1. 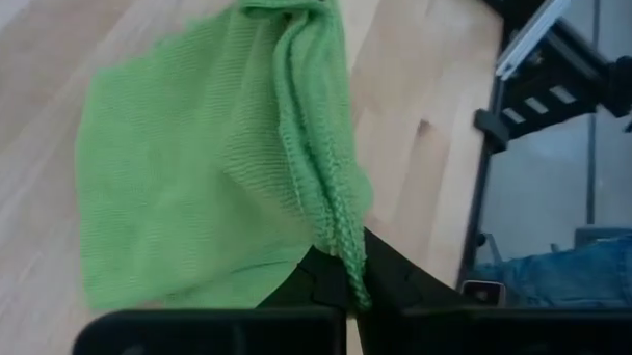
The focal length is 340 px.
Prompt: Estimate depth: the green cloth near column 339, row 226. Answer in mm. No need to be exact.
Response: 86 millimetres

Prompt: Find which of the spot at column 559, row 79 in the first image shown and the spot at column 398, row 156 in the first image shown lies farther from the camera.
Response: the spot at column 559, row 79 in the first image shown

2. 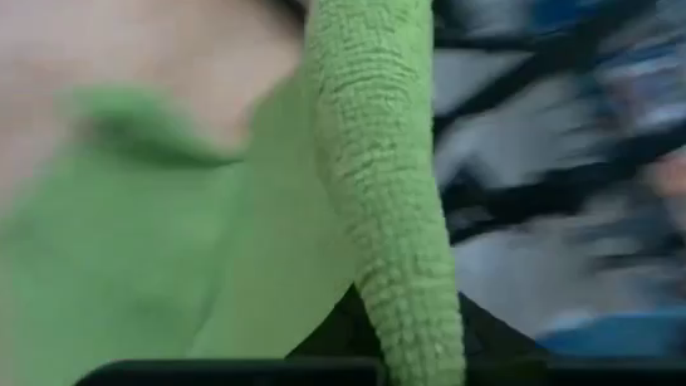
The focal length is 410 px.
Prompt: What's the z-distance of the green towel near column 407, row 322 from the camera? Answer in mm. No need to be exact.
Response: 68 millimetres

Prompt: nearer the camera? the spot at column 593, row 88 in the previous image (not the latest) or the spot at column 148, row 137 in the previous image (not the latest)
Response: the spot at column 148, row 137 in the previous image (not the latest)

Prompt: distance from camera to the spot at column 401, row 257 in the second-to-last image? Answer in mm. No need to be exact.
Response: 80 millimetres

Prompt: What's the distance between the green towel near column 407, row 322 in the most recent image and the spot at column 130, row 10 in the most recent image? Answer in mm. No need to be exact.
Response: 439 millimetres

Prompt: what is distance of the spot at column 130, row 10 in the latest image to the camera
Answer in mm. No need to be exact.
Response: 398 millimetres

